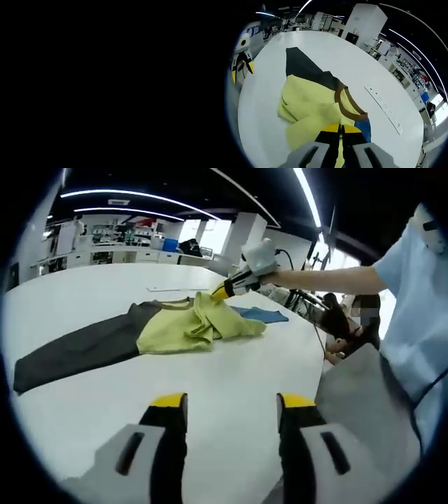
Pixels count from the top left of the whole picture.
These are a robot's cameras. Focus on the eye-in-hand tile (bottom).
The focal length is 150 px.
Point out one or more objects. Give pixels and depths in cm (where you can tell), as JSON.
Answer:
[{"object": "blue sleeve", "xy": [265, 314], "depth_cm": 59.7}, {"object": "white table", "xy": [231, 371], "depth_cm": 26.0}, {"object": "dark grey sleeve", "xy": [70, 352]}, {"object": "grey panel", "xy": [365, 399]}]

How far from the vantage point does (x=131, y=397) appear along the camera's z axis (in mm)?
147

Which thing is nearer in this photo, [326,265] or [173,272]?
[173,272]

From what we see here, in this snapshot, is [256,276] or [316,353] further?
[316,353]

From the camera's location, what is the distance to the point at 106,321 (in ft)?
0.78

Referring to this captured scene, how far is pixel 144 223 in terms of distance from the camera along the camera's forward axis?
4.29m

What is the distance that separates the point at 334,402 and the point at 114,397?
14.77 inches

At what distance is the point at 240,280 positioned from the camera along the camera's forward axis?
1.162 feet

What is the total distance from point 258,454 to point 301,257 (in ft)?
17.60

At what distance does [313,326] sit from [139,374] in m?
0.89

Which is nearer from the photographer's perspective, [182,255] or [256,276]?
[256,276]

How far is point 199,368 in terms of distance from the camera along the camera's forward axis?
239 millimetres

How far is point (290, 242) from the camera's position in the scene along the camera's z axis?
4166mm

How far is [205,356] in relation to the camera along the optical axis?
272 millimetres

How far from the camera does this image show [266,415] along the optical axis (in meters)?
0.20

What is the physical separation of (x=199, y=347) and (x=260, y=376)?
0.13 m

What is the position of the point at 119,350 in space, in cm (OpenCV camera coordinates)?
(-18.8, 3.1, 19.5)

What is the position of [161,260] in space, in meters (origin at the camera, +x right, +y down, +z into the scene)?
(-1.151, -1.202, 2.069)
